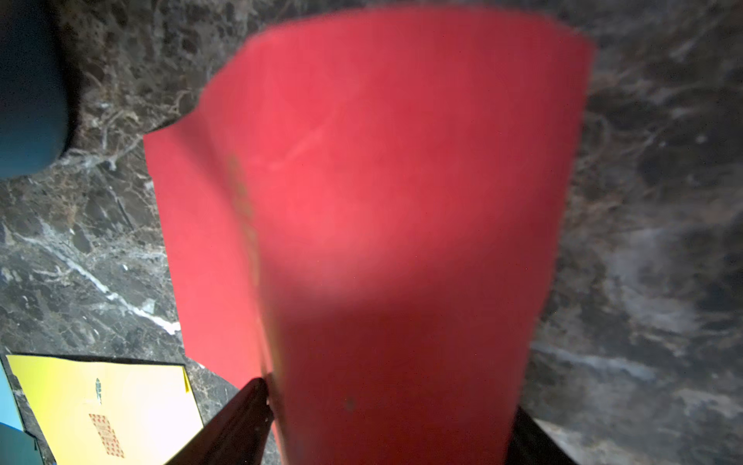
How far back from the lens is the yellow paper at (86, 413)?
I'd say 8.1 inches.
